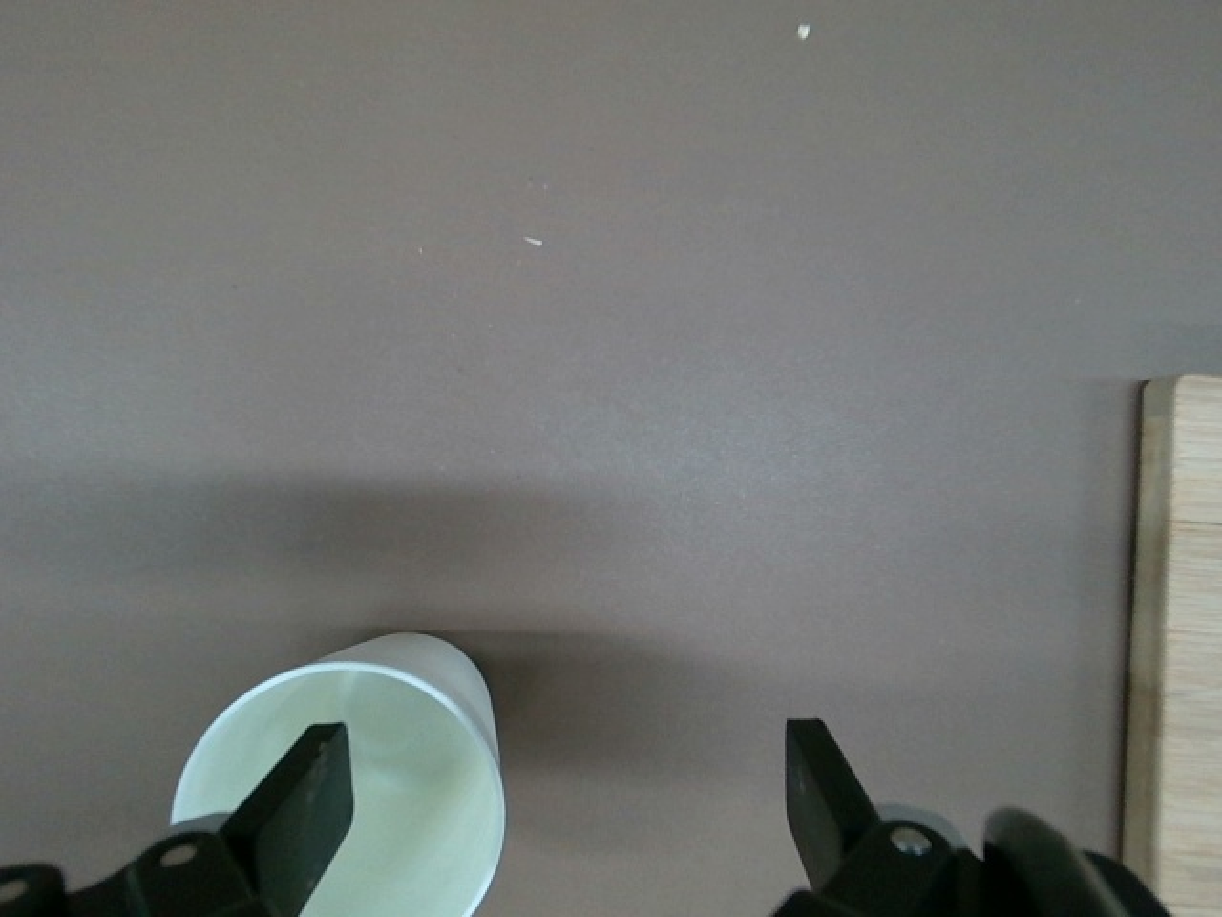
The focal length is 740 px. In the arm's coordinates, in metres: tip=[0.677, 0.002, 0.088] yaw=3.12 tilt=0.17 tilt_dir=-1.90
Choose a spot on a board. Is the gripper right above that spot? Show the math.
Board: at (1173, 746)
Going straight down, the gripper lands at: (568, 646)
Offset right in the image ≈ 0.209 m
Offset up in the image ≈ -0.038 m
Image right, in the arm's axes = (cos(yaw), sin(yaw)) = (cos(3.12), sin(3.12)) = (-1.000, 0.022)
Image up, in the arm's axes = (-sin(yaw), cos(yaw)) = (-0.022, -1.000)
Move = offset right × image right + offset up × image up = 0.209 × (-1.000, 0.022) + (-0.038) × (-0.022, -1.000) = (-0.208, 0.043) m
New position = tip + move = (0.677, 0.002) + (-0.208, 0.043) = (0.469, 0.045) m
Distance to move = √((-0.208)² + 0.043²) = 0.212 m
Lined up (within 0.02 m)? 0.212 ≥ 0.02, so no
